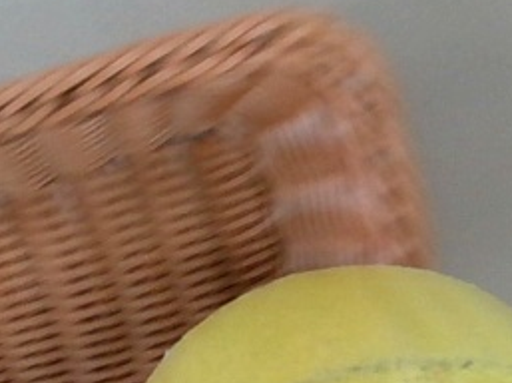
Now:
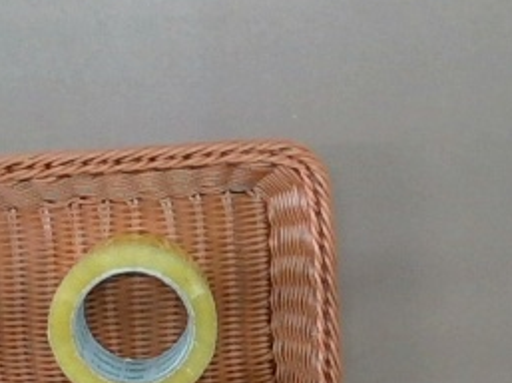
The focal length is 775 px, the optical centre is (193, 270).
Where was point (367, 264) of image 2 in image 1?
[459, 214]
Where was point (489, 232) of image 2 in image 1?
out of view
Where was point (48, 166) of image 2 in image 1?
out of view
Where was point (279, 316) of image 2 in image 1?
hidden
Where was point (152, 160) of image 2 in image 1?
out of view
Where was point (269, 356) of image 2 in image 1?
out of view
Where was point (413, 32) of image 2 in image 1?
out of view
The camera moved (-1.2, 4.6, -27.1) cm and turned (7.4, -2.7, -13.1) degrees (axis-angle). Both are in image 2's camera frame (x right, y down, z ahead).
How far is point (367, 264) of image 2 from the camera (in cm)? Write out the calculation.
Same point in image 1: (459, 214)
Lens distortion: small
Corrected for the turn = (459, 214) rotated by (-7.4, 2.7, 13.1) degrees = (496, 381)
Disparity in x = 496 − 367 = 129 px
Pixels from centre = 496 − 193 = 303 px
Depth = (focal length × move right − pixels from centre × move ahead) / disparity = (775 × (-1.2) − 303 × (-27.1)) / 129 = (-930 − (-8211.3)) / 129 = 7281.3 / 129 = 56.4 cm
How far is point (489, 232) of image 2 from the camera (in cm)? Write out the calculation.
Same point in image 1: out of view, so can't triangulate
Depth ≈ 56.2 cm
